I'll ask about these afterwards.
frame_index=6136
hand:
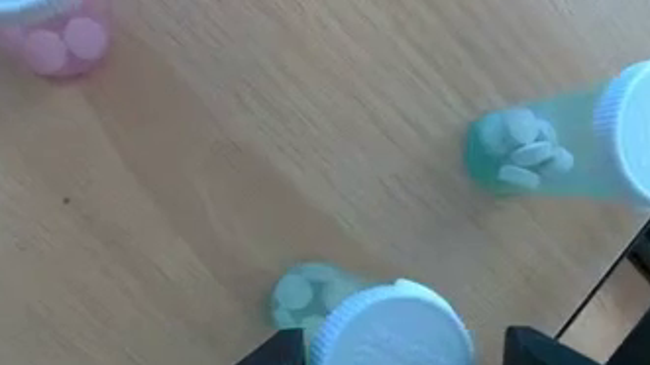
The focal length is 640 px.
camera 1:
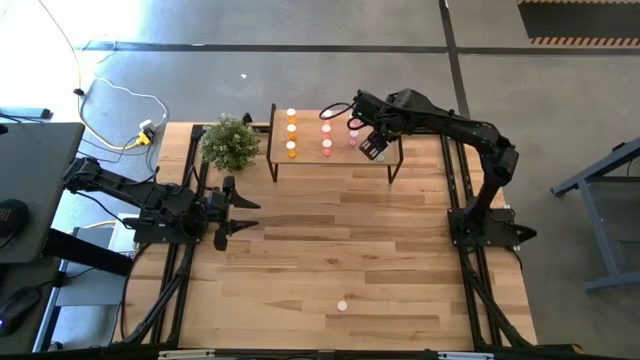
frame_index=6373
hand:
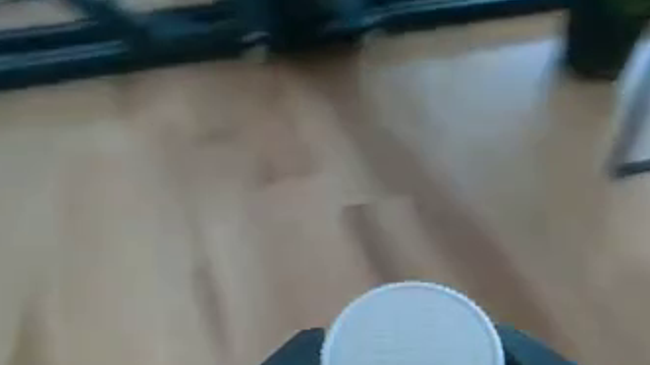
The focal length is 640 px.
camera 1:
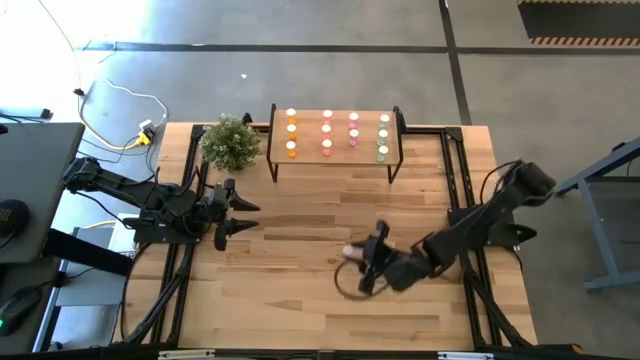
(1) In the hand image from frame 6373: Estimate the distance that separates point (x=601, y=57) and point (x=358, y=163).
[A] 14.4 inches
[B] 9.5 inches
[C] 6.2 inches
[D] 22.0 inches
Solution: [B]
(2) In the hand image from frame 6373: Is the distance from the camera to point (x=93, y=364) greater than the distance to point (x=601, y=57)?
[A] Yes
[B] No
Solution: [B]
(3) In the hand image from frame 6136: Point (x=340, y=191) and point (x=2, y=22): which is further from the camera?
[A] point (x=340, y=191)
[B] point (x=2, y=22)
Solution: [A]
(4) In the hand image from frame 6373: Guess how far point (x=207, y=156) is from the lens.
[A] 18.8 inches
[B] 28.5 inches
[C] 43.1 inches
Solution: [A]
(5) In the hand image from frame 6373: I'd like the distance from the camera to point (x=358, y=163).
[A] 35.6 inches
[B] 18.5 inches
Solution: [B]
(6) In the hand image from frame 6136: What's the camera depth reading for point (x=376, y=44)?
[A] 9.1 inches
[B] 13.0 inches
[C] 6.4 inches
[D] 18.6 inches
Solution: [C]
